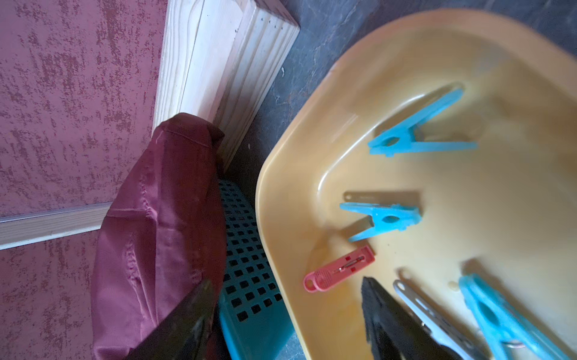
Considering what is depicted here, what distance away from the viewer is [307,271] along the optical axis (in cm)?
16.2

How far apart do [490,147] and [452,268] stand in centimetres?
6.8

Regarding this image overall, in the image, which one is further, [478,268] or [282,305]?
[282,305]

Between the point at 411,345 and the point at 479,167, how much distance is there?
0.321 feet

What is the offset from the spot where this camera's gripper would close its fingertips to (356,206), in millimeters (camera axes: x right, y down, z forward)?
(54, -29, 58)

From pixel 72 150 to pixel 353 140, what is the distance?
2.247 feet

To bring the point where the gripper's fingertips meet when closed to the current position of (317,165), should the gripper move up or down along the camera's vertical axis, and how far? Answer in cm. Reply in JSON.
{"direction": "up", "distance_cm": 5.9}

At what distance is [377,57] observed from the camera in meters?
0.092

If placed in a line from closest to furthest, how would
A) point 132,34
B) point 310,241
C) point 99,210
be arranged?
point 310,241
point 132,34
point 99,210

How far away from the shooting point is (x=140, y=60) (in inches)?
15.81

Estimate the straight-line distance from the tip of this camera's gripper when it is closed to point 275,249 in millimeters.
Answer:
64

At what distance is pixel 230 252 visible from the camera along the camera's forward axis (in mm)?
201

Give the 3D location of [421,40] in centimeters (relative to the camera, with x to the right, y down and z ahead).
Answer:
(5.4, -5.0, 8.0)

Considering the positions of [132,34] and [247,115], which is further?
[132,34]

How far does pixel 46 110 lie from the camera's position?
1.323ft

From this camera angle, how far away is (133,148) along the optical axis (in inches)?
23.12

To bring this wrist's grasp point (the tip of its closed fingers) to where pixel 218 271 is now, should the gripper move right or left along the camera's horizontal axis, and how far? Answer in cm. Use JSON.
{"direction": "left", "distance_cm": 5.1}

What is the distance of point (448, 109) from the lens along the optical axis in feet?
0.382

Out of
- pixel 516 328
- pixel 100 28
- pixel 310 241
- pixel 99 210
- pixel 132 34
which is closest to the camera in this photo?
pixel 516 328

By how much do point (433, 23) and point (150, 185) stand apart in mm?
209

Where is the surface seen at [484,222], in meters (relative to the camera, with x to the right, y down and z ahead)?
(0.109, 0.024, 0.111)

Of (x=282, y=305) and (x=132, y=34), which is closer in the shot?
(x=282, y=305)

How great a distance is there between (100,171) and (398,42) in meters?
0.803

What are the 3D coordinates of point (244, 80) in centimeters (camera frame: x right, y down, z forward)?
(-4.3, -9.4, 21.3)

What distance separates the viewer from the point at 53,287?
60.3 centimetres

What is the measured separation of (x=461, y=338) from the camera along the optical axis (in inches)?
4.68

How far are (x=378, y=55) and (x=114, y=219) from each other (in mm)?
256
